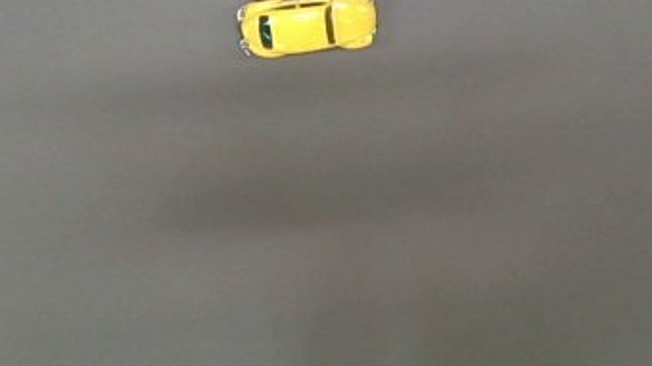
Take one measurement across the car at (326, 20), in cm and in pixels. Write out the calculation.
Physical span: about 10.7 cm
Endpoints: (240, 31), (377, 14)
Apparent span = sqrt((377 - 240)^2 + (31 - 14)^2) = 138 px
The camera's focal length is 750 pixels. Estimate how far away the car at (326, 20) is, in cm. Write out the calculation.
Depth = focal length * physical span / apparent span = 750 * 10.7 / 138 = 58.2 cm
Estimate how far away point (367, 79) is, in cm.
61.6
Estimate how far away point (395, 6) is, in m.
0.597
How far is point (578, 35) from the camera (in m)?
0.606
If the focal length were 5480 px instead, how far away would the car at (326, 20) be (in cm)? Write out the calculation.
Depth = focal length * physical span / apparent span = 5480 * 10.7 / 138 = 424.9 cm
